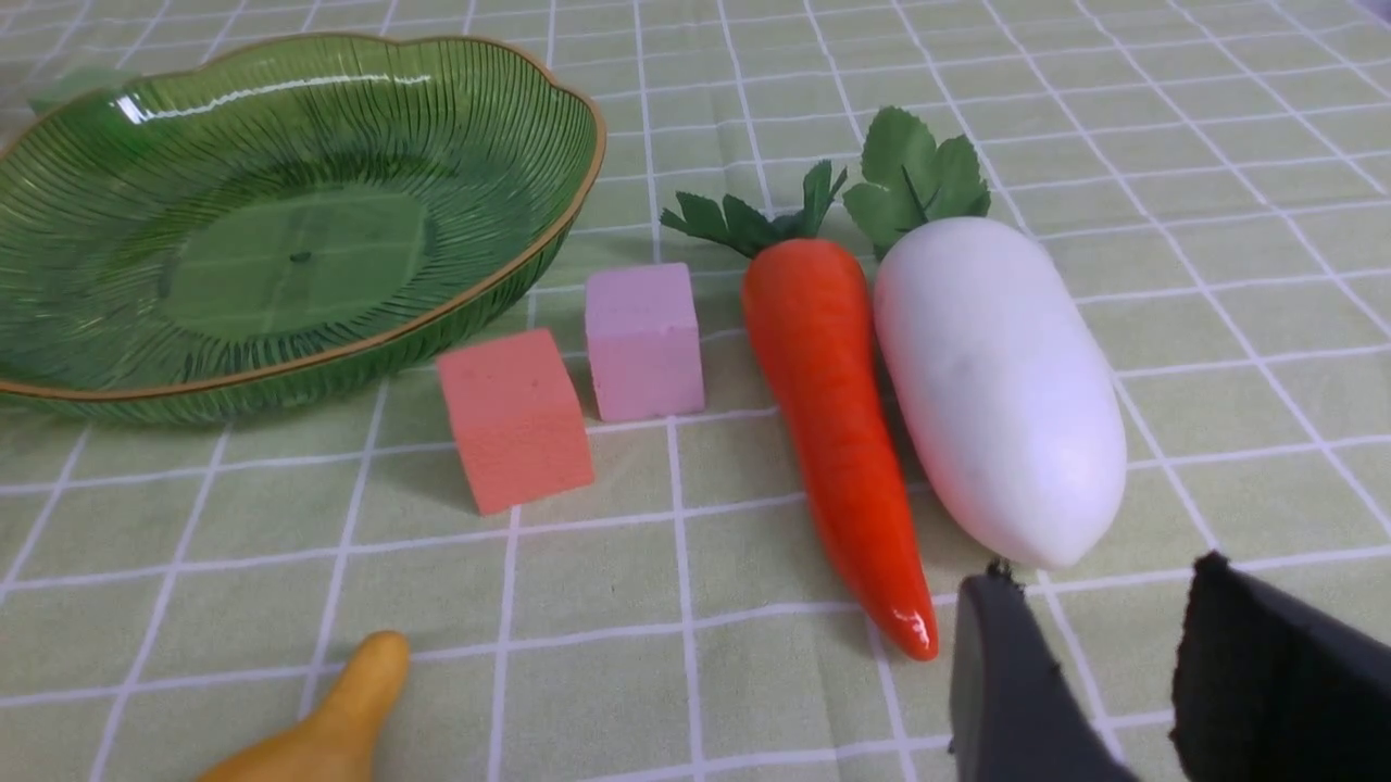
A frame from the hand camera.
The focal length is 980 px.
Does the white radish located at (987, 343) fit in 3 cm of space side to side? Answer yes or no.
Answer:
no
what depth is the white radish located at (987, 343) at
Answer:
28.2 cm
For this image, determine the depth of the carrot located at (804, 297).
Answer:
32.7 cm
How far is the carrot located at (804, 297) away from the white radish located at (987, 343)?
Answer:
6.7 cm
